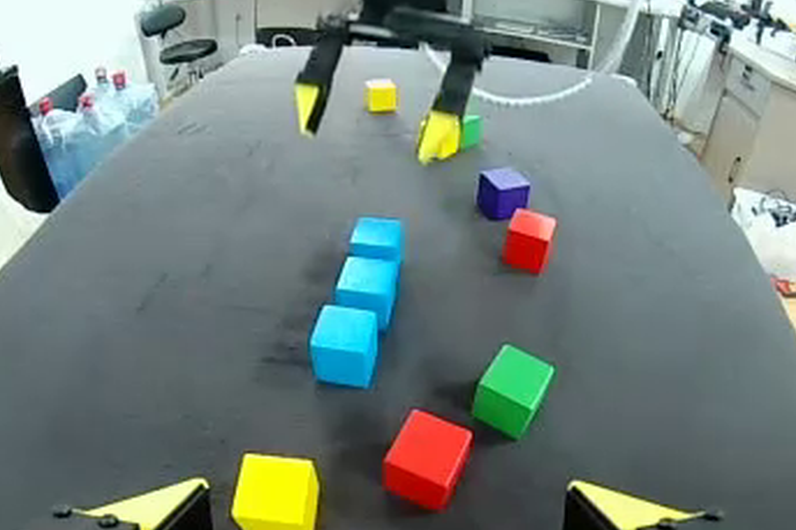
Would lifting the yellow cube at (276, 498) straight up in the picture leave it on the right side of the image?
no

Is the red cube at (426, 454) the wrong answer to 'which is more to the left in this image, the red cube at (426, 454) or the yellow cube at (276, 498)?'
yes

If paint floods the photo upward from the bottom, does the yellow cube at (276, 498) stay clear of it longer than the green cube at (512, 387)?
no

